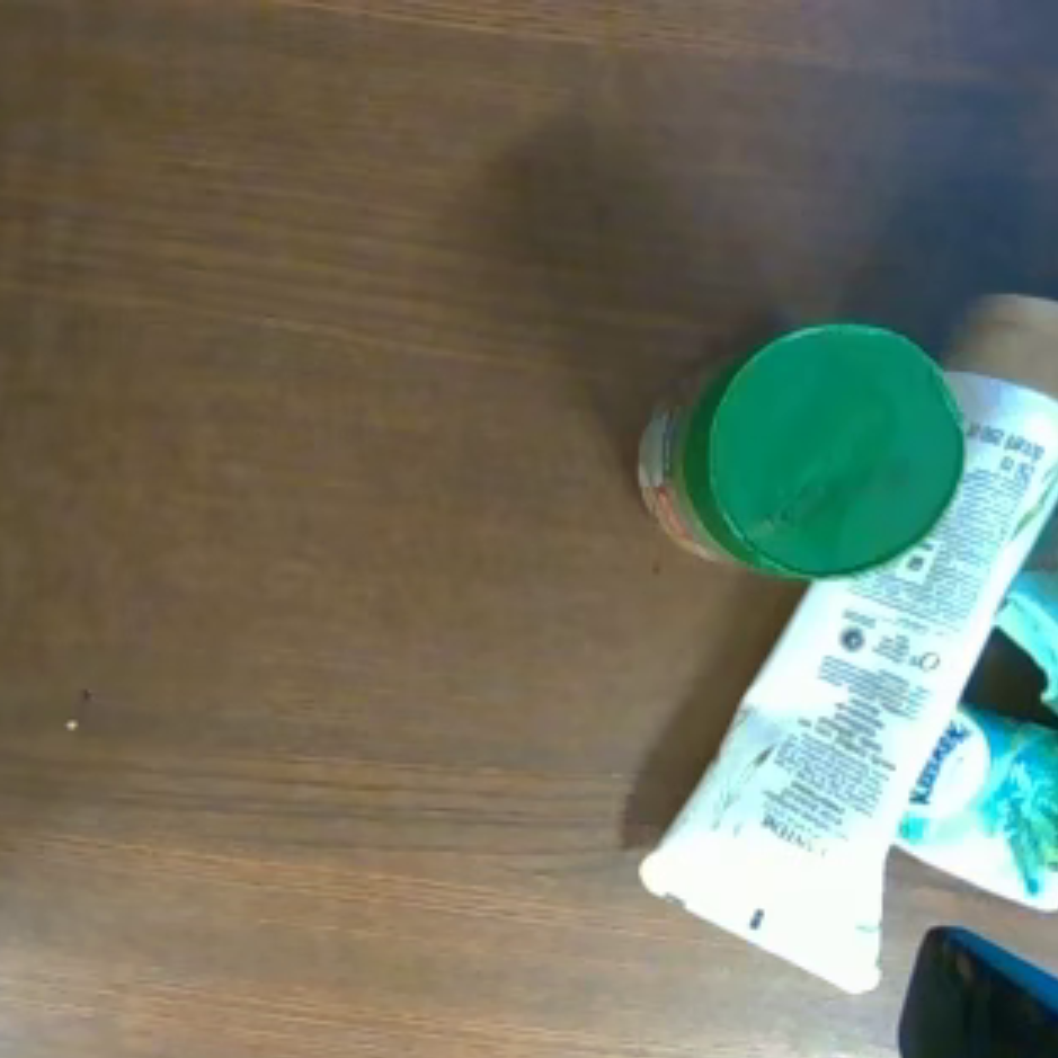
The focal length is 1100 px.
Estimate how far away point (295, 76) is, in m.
0.352
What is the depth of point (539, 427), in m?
0.361
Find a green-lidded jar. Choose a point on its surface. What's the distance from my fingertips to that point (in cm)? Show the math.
Where the fingertips would meet: pixel (363, 999), depth: about 9.5 cm
Green-lidded jar: pixel (799, 468), depth: about 27.8 cm
Ahead = object depth - fingertip depth = 27.8 - 9.5 = 18.3 cm
Right of the fingertips: about 10.9 cm
Down from the fingertips: about -7.0 cm
Distance = sqrt(ahead^2 + right^2 + down^2) = sqrt(18.3^2 + 10.9^2 + (-7.0)^2) = 22.4 cm
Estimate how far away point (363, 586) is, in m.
0.368
